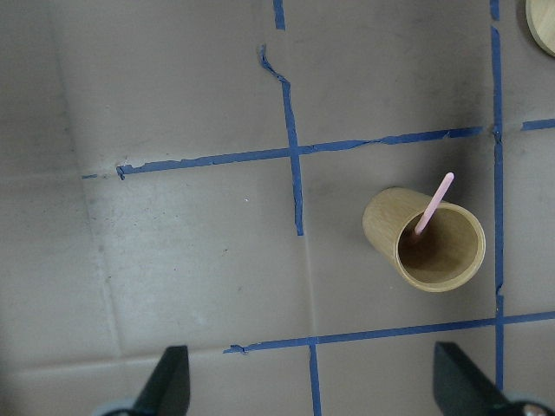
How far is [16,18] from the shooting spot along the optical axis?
439 mm

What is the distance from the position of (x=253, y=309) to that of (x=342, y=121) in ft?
0.830

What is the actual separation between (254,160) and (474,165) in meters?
0.258

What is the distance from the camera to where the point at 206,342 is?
50.7 cm

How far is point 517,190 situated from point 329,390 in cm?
34.1

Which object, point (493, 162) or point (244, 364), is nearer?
point (493, 162)

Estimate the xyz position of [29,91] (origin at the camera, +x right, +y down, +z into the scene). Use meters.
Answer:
(-0.288, -0.129, 0.452)

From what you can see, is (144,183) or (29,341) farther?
(29,341)

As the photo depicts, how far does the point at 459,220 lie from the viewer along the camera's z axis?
378mm

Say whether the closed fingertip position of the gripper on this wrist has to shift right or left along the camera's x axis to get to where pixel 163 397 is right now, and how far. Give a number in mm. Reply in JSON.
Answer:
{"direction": "left", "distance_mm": 44}

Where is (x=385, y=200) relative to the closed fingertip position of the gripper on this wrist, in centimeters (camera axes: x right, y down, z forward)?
(10.0, -6.5, 27.2)

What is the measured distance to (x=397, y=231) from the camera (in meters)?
0.355

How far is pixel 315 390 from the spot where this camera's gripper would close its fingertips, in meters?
0.404

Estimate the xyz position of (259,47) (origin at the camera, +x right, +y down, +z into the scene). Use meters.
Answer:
(-0.026, -0.176, 0.445)

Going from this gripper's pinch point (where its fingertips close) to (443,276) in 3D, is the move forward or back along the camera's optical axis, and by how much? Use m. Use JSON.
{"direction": "forward", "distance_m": 0.216}

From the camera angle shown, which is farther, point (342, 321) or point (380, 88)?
point (342, 321)

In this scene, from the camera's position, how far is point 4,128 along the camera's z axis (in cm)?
45.9

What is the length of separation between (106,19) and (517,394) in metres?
0.683

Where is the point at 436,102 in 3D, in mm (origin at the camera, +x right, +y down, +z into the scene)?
(176, -117, 457)

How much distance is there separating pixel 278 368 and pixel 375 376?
0.126 meters

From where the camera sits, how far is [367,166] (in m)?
0.469

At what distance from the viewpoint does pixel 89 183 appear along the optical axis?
470 millimetres

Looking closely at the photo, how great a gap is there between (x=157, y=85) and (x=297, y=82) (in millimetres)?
158

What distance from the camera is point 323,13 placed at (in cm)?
44.0

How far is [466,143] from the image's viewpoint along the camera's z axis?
1.526ft
